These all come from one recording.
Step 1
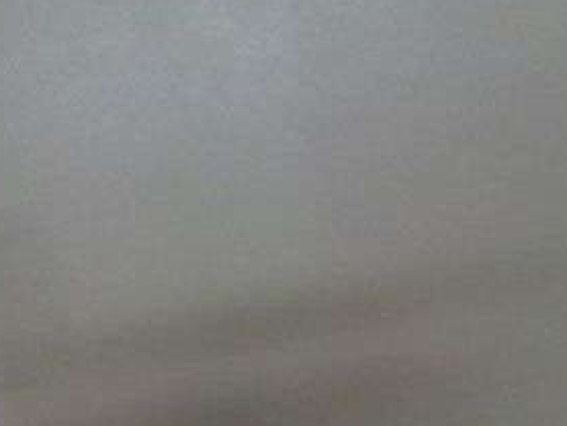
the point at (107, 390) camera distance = 56.3cm.
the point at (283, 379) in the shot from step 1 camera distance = 57.0cm.
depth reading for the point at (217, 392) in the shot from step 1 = 56.8cm.
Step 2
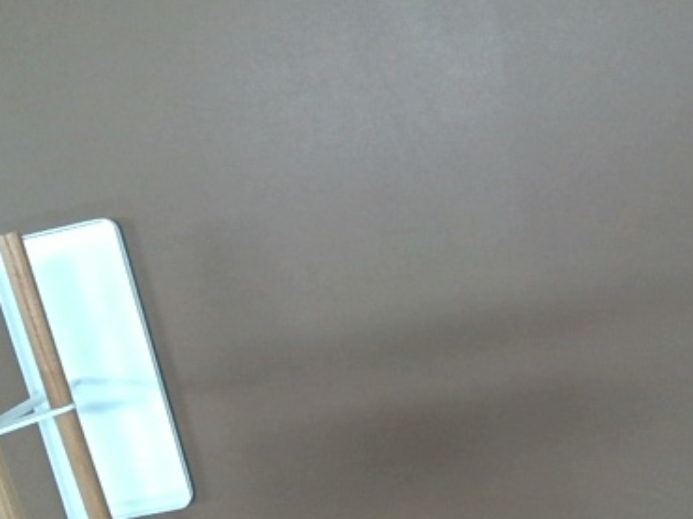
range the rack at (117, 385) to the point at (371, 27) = 33.9cm.
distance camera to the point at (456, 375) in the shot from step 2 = 55.8cm.
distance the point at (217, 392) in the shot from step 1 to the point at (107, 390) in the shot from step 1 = 8.0cm.
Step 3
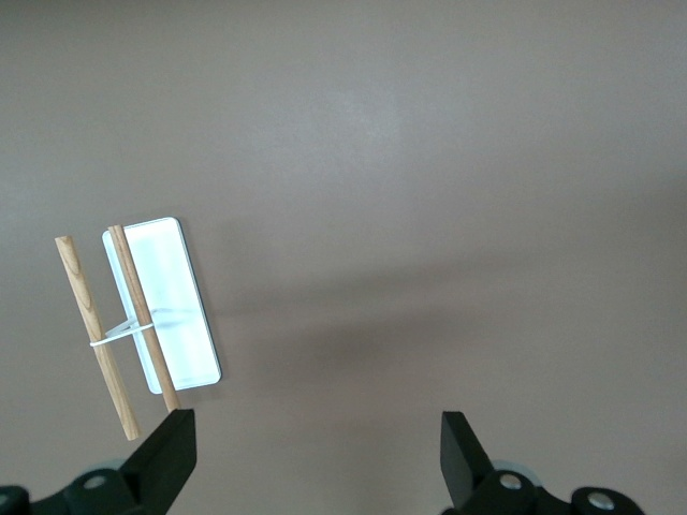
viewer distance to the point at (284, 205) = 54.7cm.
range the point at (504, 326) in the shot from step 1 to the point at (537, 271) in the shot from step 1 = 4.5cm.
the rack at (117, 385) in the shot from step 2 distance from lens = 59.0cm.
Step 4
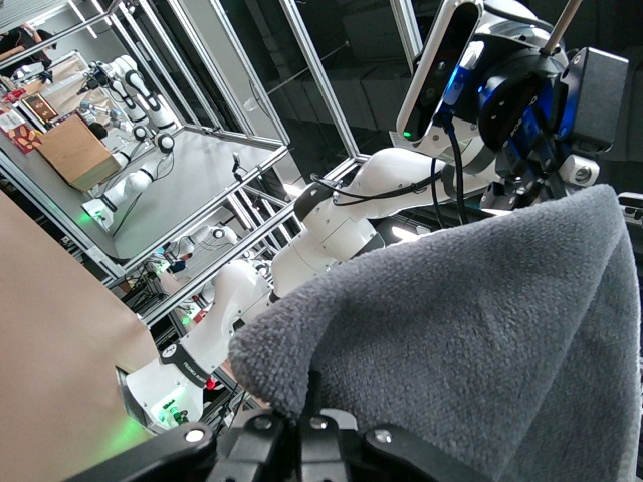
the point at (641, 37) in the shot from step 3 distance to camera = 49.6cm.
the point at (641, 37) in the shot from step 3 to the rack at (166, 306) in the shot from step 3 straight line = 69.3cm.
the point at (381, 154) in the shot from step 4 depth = 66.4cm.
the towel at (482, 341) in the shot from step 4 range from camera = 16.2cm.
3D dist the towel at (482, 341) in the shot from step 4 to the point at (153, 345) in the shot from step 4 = 149.3cm.
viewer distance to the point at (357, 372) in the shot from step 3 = 58.5cm.
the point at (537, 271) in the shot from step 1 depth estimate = 57.3cm.
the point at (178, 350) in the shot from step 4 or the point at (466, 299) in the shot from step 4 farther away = The point at (178, 350) in the shot from step 4.
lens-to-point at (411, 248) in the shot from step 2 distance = 55.0cm.
